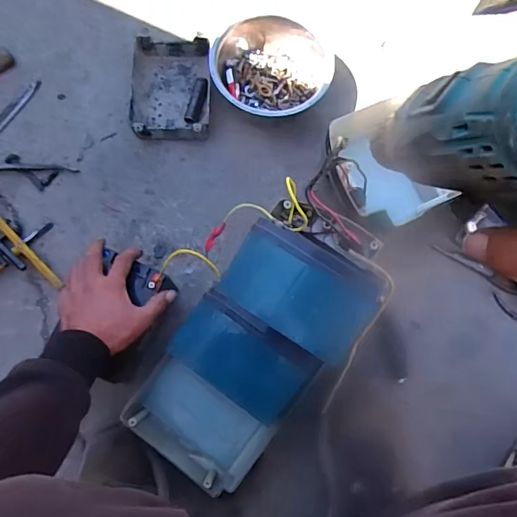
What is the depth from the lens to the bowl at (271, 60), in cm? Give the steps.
Edge pixels: (208, 66), (334, 66)
True size across the line of sight ≈ 20.0 cm
Size in pixels = 334 - 208 = 126 px
Focal length ≈ 440 px
Distance = focal length × true size / size in pixels = 440 × 20.0 / 126 = 69.8 cm
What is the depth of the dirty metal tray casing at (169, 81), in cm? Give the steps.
Edge pixels: (169, 41), (169, 139)
True size across the line of sight ≈ 15.9 cm
Size in pixels = 139 - 41 = 98 px
Distance = focal length × true size / size in pixels = 440 × 15.9 / 98 = 71.4 cm
